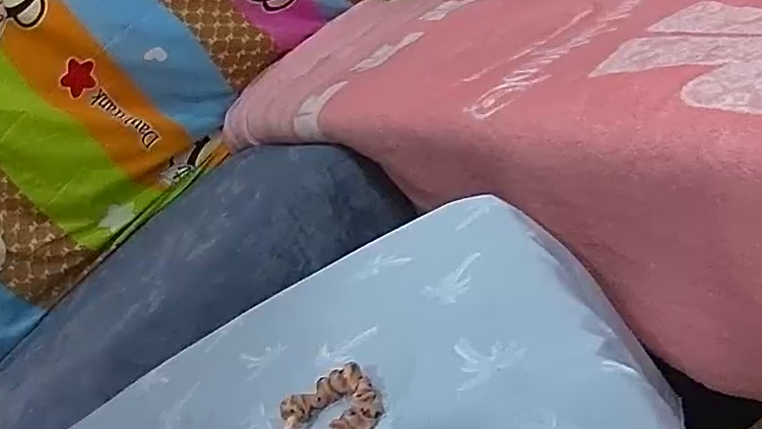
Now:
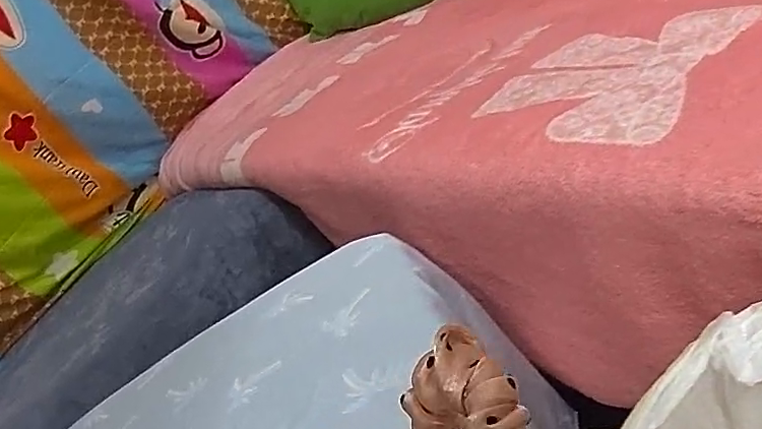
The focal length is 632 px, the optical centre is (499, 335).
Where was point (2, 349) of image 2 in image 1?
[50, 303]
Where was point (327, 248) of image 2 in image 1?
[412, 209]
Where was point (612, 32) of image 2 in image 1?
[729, 1]
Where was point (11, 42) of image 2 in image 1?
out of view
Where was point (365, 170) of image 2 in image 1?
[467, 126]
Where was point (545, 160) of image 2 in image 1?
[682, 125]
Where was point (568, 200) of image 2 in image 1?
[709, 170]
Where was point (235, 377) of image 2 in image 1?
[322, 343]
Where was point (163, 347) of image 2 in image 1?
[227, 306]
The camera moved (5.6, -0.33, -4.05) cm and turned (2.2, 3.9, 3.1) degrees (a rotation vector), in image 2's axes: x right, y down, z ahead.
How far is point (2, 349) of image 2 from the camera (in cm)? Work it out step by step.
In image 1: (50, 303)
Lens distortion: too large to triangulate
Depth by eye ≈ 85.9 cm
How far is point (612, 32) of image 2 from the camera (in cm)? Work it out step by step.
In image 1: (729, 1)
Lens distortion: too large to triangulate
Depth by eye ≈ 60.2 cm
